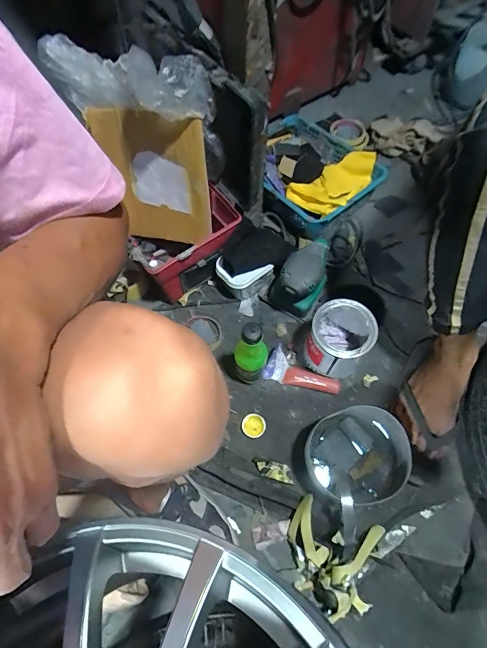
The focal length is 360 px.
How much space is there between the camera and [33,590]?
0.36 meters

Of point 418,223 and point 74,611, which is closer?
point 74,611

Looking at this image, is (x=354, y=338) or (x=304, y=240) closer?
(x=354, y=338)

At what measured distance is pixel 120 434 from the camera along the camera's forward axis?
0.595 feet

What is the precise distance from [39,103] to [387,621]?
739 millimetres

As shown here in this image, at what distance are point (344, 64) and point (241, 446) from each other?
3.559 ft

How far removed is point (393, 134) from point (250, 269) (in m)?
0.59

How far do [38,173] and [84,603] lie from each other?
0.35 m

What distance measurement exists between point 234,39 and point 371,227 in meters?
0.49

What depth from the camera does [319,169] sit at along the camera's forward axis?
0.87 m

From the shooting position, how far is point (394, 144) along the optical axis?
944 millimetres

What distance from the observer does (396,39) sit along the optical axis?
115.3 centimetres

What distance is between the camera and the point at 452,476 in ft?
1.99

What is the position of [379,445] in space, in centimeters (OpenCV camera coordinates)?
(22.9, 20.4, 60.7)

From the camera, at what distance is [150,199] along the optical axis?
2.349 ft

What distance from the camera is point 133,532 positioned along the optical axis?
341mm

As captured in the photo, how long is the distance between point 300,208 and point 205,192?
233mm

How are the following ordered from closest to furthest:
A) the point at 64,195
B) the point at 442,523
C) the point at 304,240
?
the point at 64,195 → the point at 442,523 → the point at 304,240

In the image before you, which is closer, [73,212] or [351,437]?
[73,212]

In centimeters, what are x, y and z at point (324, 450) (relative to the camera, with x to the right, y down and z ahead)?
(13.5, 21.0, 59.7)

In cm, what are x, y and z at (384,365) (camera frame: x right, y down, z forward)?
(27.4, 8.0, 70.1)

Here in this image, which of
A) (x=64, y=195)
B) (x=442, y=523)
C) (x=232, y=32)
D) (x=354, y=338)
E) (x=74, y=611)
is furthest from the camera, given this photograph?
(x=354, y=338)

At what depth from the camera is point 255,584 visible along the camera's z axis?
30.0 centimetres
